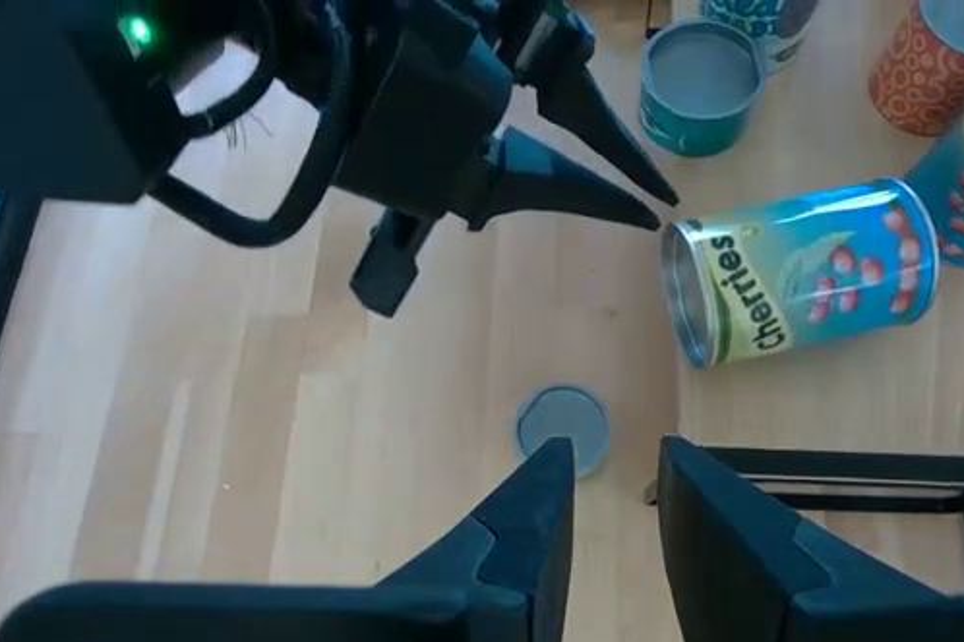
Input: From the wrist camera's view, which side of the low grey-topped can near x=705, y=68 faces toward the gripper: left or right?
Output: left
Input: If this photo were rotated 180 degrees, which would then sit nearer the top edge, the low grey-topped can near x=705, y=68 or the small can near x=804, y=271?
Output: the small can
